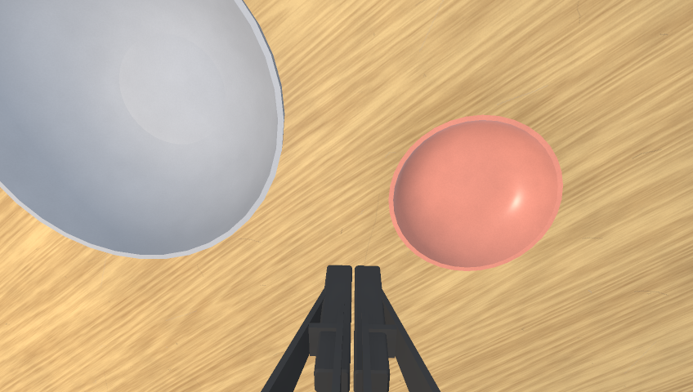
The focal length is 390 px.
For the fingertips to be even with the bowl seen at (138, 120), the arm must advance 15.5 cm.
Along the tool axis, the bowl seen at (476, 193) sits beyond the tool tip by 14.4 cm.
To face the spot at pixel (479, 72) head-on, the hand should translate 7.7 cm right and 4.8 cm up.
To line the gripper up with the bowl seen at (138, 120), it should move 14.9 cm left and 1.5 cm up.
Laterally, the bowl seen at (476, 193) lies away from the gripper tips by 8.4 cm right.
